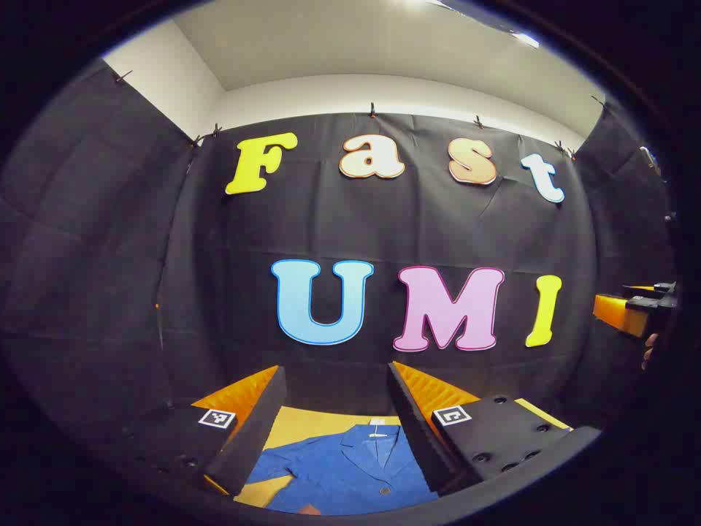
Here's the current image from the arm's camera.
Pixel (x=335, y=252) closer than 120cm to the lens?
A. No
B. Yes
B
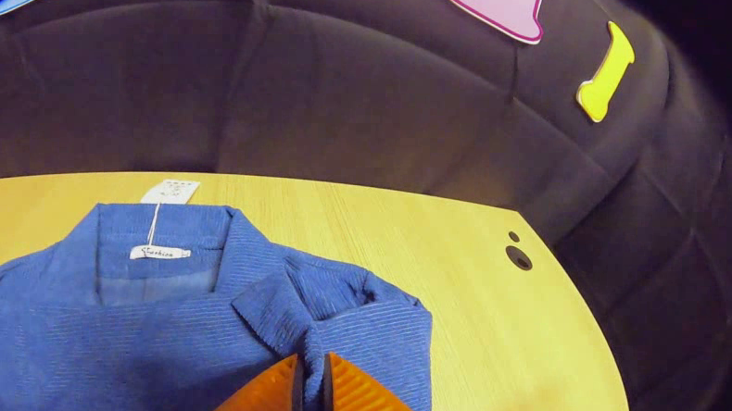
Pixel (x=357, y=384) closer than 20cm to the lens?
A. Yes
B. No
A
